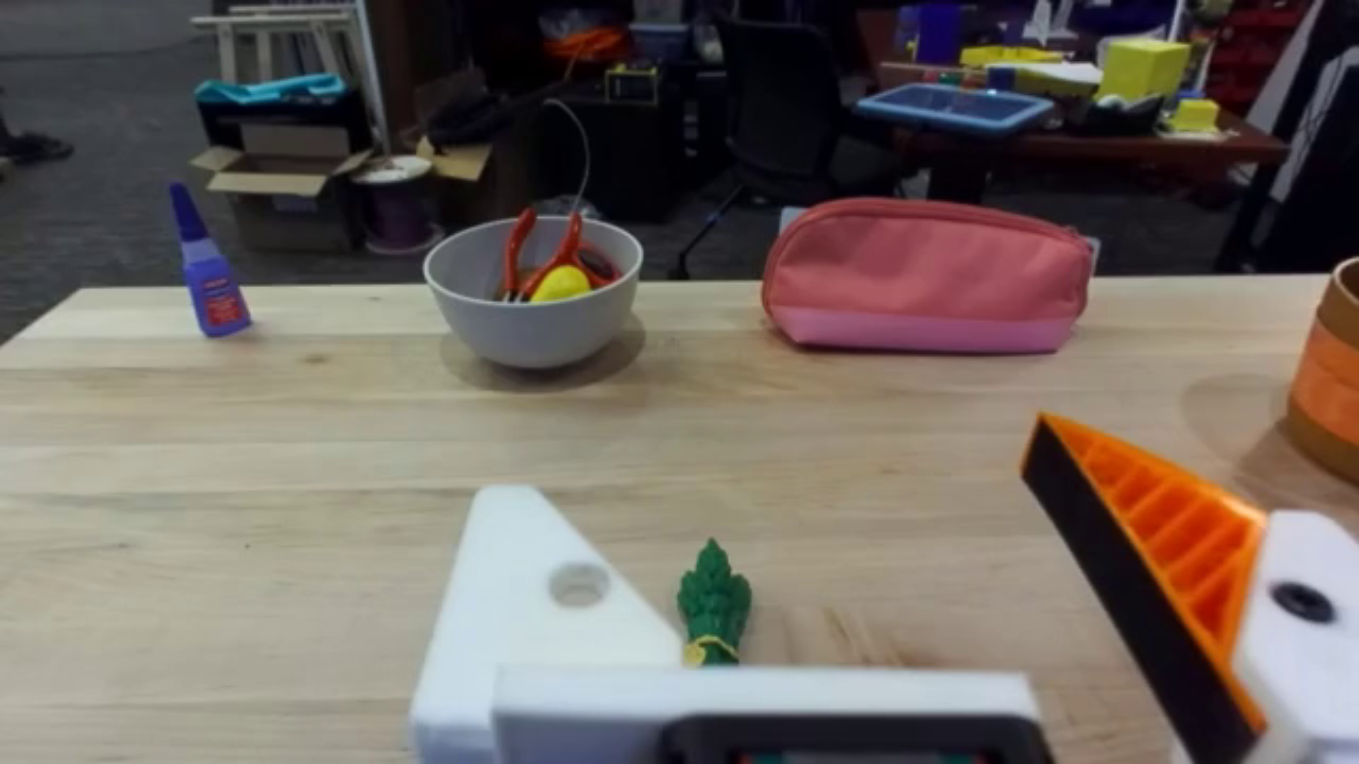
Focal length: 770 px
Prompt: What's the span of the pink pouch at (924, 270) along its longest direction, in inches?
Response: Approx. 9.2 inches.

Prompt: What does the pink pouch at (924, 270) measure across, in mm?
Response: Approx. 108 millimeters.

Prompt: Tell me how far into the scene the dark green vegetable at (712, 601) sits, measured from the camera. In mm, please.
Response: Approx. 356 millimeters.

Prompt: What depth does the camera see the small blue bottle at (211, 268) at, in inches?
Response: Approx. 23.6 inches.

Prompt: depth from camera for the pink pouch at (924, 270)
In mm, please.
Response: Approx. 560 millimeters.

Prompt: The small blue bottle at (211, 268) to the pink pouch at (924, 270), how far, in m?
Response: Approx. 0.542 meters.

